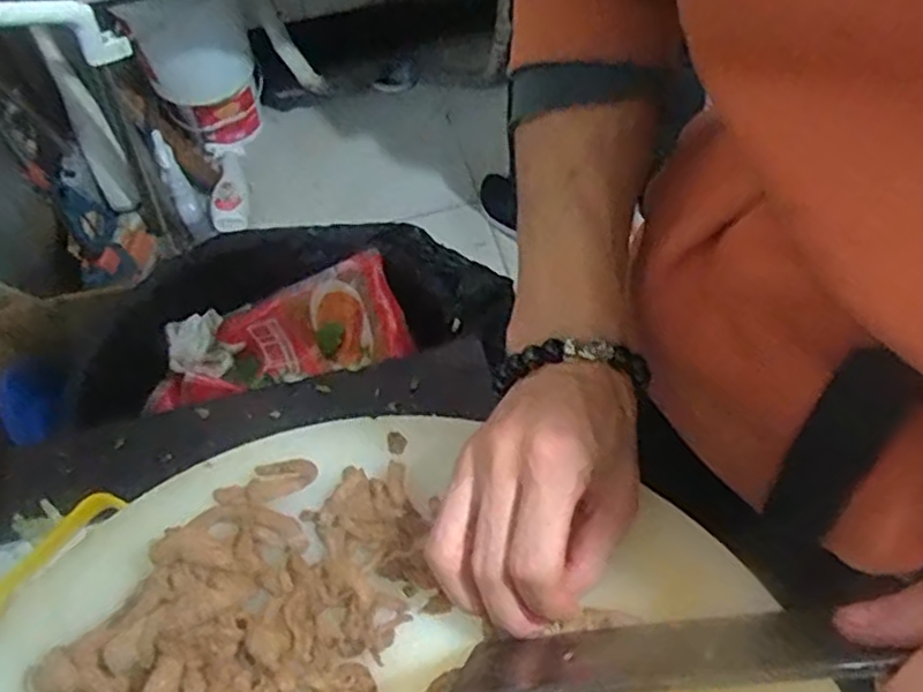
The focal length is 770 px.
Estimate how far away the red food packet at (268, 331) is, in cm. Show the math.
Edges: (145, 405), (403, 312)
Physical span ≈ 31.3 cm
Span in the image = √((403 - 145)² + (405 - 312)²) = 274 px
Depth = focal length · physical span / span in the image = 770 · 31.3 / 274 = 88.0 cm
